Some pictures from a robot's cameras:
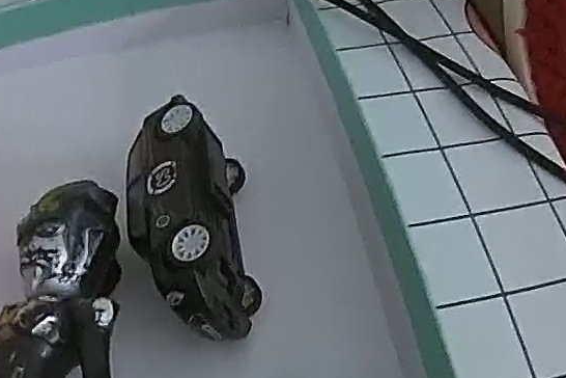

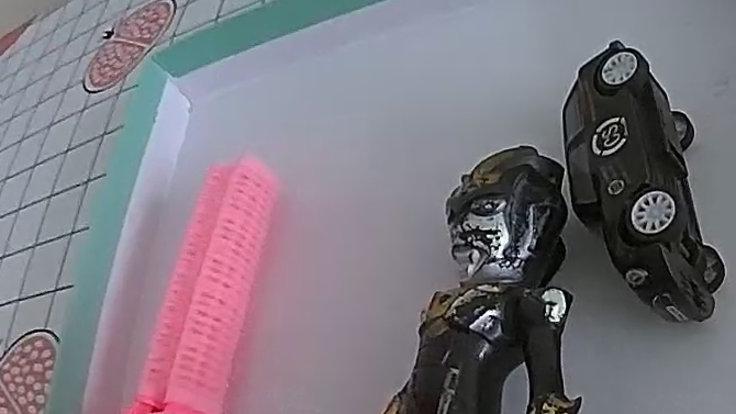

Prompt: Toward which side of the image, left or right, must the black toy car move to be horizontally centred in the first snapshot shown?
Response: Right.

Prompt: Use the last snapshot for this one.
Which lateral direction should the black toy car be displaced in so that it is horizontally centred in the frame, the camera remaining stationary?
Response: Left.

